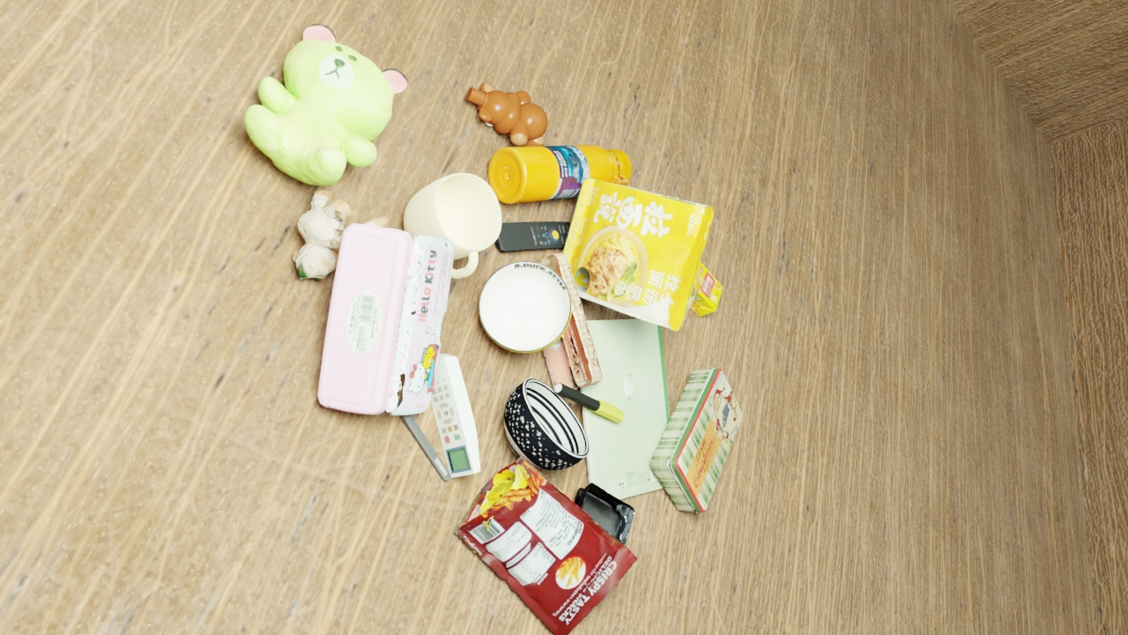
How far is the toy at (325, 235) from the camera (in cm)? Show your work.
Edge pixels: (327, 191), (302, 279)
Physical size across the line of sight: about 10.1 cm
Size in pixels = sqrt((327 - 302)^2 + (279 - 191)^2) = 91 px
Focal length: about 810 px
Distance from the camera = focal length * physical size / size in pixels = 810 * 10.1 / 91 = 89.9 cm
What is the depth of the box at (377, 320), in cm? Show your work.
Edge pixels: (401, 230), (369, 415)
Physical size across the line of sight: about 20.2 cm
Size in pixels = sqrt((401 - 369)^2 + (415 - 230)^2) = 188 px
Distance from the camera = focal length * physical size / size in pixels = 810 * 20.2 / 188 = 87.0 cm
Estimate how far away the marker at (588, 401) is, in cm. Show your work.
Edge pixels: (553, 386), (623, 419)
Physical size across the line of sight: about 10.3 cm
Size in pixels = sqrt((623 - 553)^2 + (419 - 386)^2) = 77 px
Distance from the camera = focal length * physical size / size in pixels = 810 * 10.3 / 77 = 108.4 cm
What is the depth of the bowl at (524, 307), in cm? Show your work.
Edge pixels: (523, 261), (523, 354)
Physical size across the line of sight: about 11.9 cm
Size in pixels = 354 - 261 = 93 px
Distance from the camera = focal length * physical size / size in pixels = 810 * 11.9 / 93 = 103.6 cm
